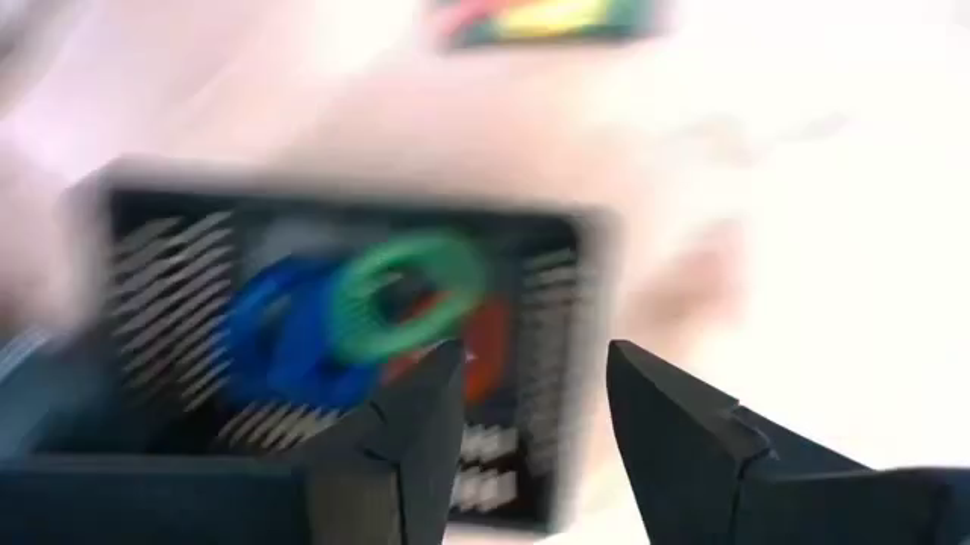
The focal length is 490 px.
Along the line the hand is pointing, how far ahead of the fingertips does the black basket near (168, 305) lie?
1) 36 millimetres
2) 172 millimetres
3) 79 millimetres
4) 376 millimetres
3) 79 millimetres
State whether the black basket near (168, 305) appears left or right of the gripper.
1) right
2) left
2) left
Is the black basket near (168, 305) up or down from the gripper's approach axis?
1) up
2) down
2) down
